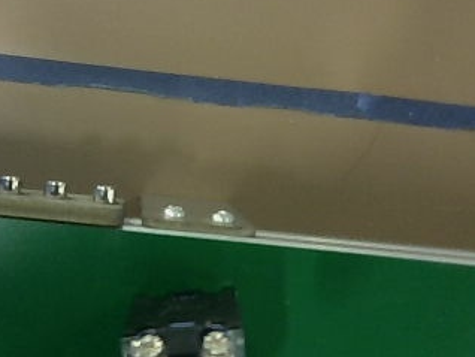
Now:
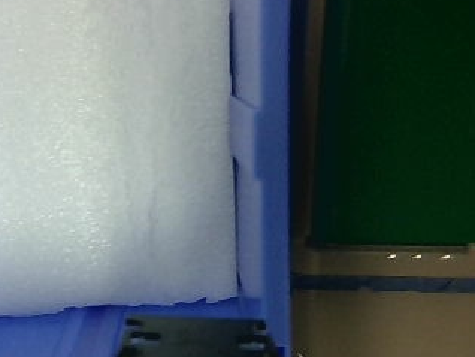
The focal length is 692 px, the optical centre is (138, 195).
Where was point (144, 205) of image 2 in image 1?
out of view
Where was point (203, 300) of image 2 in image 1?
out of view
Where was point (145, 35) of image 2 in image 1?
out of view
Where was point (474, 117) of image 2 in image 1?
out of view
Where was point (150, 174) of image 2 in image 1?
out of view
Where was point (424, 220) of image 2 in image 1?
out of view
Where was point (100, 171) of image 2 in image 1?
out of view
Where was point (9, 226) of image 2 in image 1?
out of view
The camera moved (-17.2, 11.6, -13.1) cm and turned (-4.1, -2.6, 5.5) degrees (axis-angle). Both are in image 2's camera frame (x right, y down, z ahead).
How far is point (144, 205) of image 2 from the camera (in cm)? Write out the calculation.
In image 1: out of view, so can't triangulate
Estimated depth ≈ 40.6 cm
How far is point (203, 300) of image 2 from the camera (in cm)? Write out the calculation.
In image 1: out of view, so can't triangulate
Estimated depth ≈ 41.8 cm
